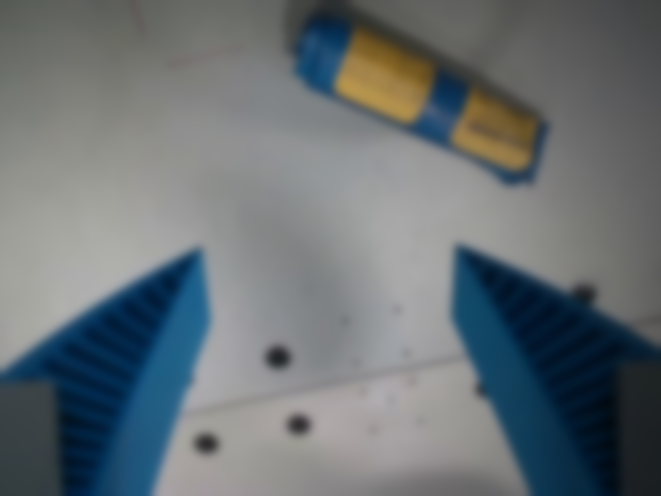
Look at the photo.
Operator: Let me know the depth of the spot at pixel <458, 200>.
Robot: around 38.7 centimetres
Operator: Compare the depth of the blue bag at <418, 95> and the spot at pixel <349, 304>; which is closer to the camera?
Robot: the blue bag at <418, 95>
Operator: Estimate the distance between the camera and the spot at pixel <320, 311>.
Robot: around 41.9 centimetres
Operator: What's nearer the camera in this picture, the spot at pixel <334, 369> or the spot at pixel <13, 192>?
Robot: the spot at pixel <13, 192>
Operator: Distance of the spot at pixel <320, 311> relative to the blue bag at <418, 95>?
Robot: around 16.0 centimetres
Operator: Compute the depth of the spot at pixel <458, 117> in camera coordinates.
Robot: around 33.7 centimetres
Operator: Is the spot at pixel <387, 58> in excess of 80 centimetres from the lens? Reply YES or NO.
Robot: NO
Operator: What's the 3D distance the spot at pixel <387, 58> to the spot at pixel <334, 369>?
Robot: around 21.6 centimetres
